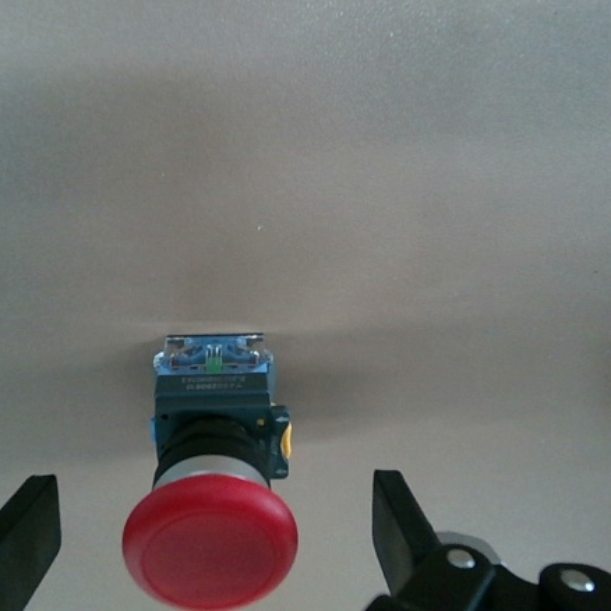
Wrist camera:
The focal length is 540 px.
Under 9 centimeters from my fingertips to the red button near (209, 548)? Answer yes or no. Yes.
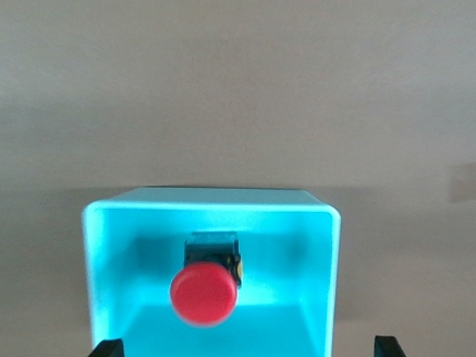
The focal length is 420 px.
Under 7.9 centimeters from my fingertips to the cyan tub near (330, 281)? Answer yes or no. No.
